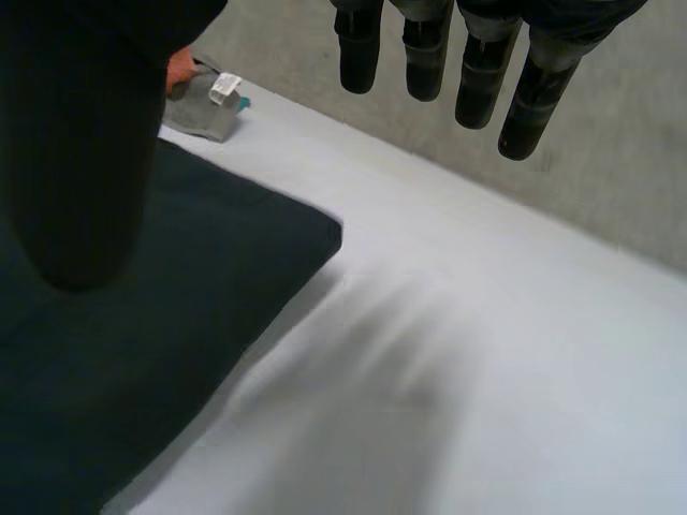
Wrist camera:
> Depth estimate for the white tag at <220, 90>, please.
Depth: 48.4cm.
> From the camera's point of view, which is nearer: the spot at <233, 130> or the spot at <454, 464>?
The spot at <454, 464> is nearer the lens.
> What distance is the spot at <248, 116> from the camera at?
Around 60.9cm.
